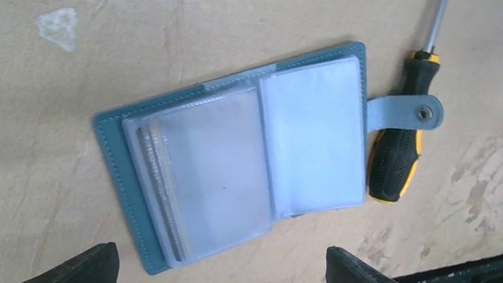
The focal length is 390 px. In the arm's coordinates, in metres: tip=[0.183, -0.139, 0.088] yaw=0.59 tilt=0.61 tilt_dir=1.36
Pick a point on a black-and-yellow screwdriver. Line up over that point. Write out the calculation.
Black-and-yellow screwdriver: at (397, 148)
Where the gripper would land: (166, 186)
Gap right in the image ≈ 0.153 m
Gap up in the image ≈ 0.001 m
Image right, in the arm's axes = (cos(yaw), sin(yaw)) = (cos(0.59), sin(0.59)) = (0.831, 0.556)
Image up, in the arm's axes = (-sin(yaw), cos(yaw)) = (-0.556, 0.831)
Move = gap right × image right + gap up × image up = 0.153 × (0.831, 0.556) + 0.001 × (-0.556, 0.831) = (0.127, 0.086) m
Goal = tip + move = (0.183, -0.139) + (0.127, 0.086) = (0.310, -0.053) m
Distance to move = √(0.127² + 0.086²) = 0.153 m
Lined up already (within 0.02 m)? 0.153 ≥ 0.02, so no
